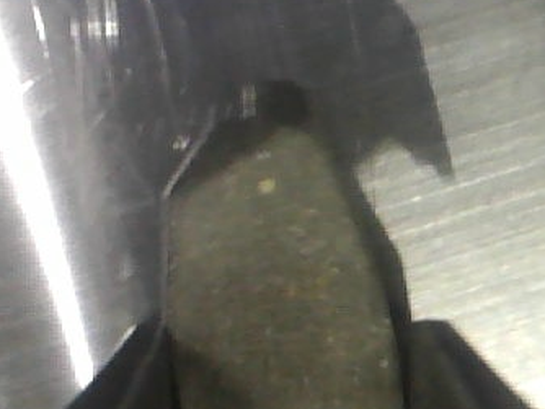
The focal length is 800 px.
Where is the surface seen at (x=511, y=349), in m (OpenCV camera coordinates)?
(0.040, 0.025, 0.136)

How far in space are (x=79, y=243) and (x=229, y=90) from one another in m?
0.04

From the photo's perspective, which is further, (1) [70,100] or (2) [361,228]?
(1) [70,100]

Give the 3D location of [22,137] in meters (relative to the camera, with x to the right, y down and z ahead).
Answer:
(-0.041, -0.011, 0.134)

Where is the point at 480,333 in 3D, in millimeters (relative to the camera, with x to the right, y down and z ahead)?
(35, 22, 136)

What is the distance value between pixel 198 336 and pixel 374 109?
0.161ft

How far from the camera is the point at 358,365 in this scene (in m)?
0.11

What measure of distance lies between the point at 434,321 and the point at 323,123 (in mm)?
38

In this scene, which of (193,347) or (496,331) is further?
(496,331)

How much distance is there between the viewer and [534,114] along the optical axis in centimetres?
13.7

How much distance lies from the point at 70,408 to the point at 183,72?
61 mm

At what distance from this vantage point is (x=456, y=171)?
13.6 centimetres

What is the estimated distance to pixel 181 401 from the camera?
0.372 ft

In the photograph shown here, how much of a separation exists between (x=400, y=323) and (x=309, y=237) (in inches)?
0.78

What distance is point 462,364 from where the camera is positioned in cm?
10.2

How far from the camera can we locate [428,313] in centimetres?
13.5

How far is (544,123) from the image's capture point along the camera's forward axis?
138mm

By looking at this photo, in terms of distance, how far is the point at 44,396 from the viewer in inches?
5.26

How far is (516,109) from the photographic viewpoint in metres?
0.14

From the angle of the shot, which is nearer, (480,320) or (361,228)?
(361,228)
